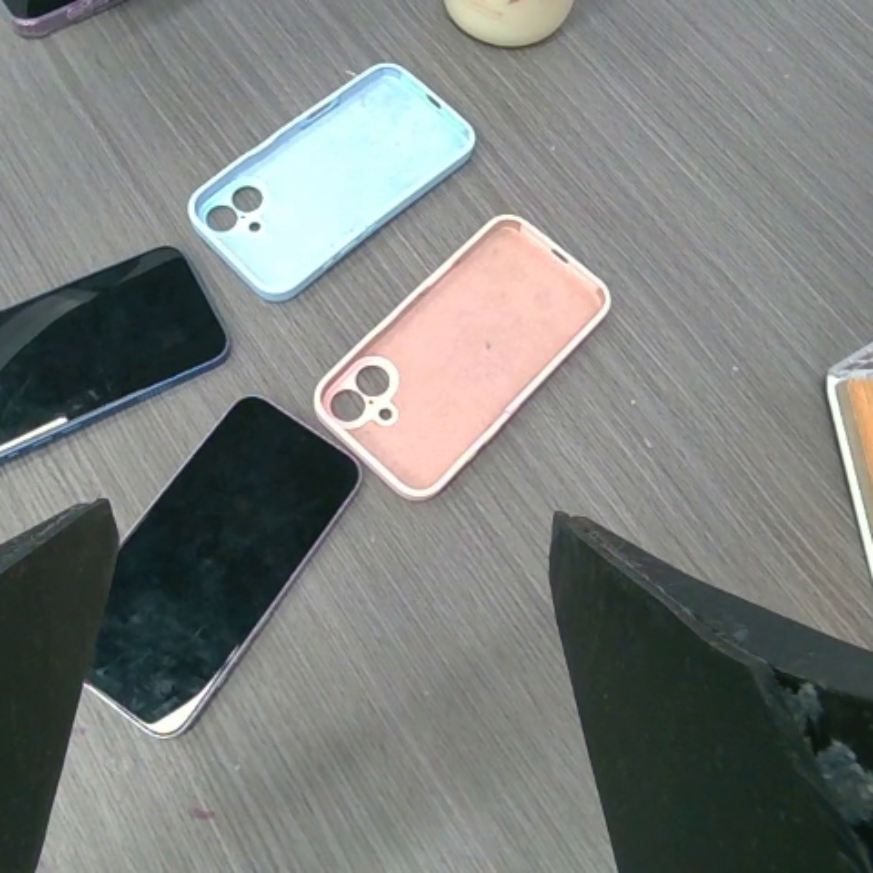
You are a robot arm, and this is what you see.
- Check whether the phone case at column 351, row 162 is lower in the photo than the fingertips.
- No.
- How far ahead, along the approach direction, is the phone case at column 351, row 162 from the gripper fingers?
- 0.30 m.
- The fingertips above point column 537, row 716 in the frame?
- Yes.
